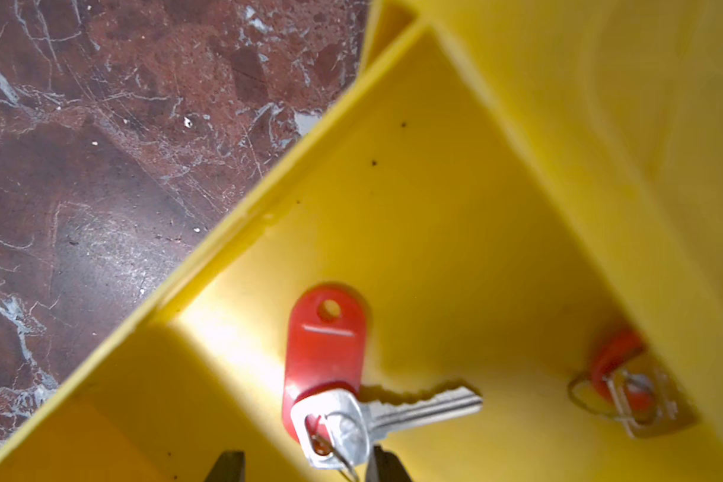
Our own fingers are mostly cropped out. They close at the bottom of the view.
**Question:** Horizontal and vertical move so the jaws point at the red tag located at 327,317 (centimetres)?
**Answer:** 1 centimetre to the right and 2 centimetres up

**Question:** What's the approach-axis offset to the red tag located at 327,317 from the fingertips (centimetres)?
**Answer:** around 3 centimetres

